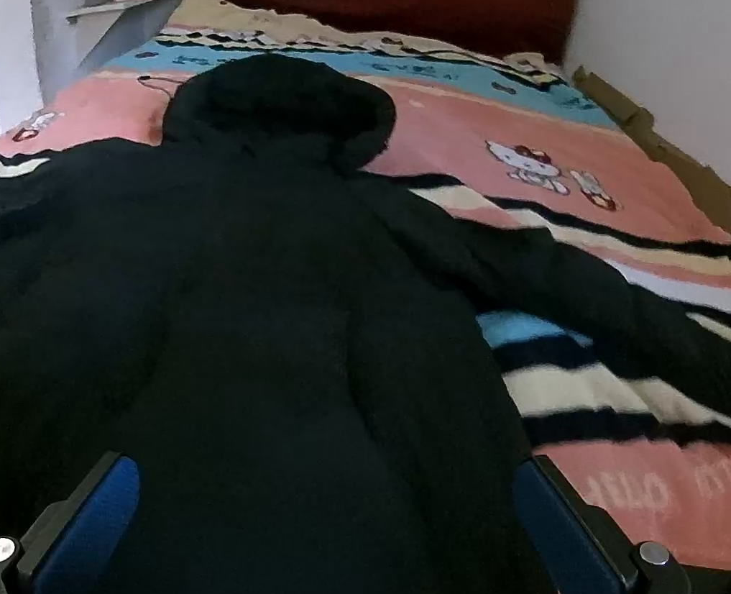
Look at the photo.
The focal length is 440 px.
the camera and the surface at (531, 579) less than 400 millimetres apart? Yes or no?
Yes.
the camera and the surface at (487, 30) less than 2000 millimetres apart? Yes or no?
Yes.
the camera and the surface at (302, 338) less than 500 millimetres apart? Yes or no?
Yes.
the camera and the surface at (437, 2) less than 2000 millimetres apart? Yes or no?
Yes.
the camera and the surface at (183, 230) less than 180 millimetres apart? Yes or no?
No.
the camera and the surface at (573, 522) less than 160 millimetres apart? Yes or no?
Yes.
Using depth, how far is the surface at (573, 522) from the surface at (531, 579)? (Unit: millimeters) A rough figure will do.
150
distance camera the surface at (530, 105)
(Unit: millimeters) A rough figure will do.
1098
